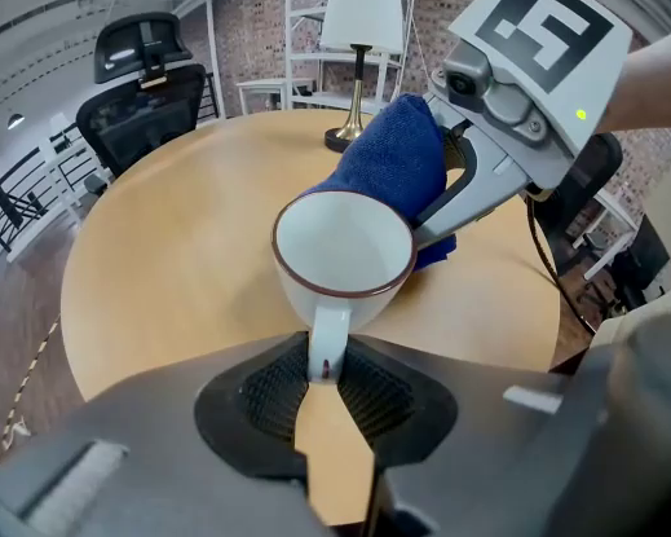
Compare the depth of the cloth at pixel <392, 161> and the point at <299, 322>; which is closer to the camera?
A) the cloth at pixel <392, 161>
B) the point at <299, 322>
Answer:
A
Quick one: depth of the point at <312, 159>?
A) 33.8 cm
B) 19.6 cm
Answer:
A
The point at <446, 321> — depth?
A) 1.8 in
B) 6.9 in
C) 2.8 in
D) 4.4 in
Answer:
B
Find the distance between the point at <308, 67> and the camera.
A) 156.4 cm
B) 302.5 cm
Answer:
A
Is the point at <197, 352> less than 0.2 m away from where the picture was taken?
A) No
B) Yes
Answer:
B
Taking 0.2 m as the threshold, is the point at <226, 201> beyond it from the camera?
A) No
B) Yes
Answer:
B
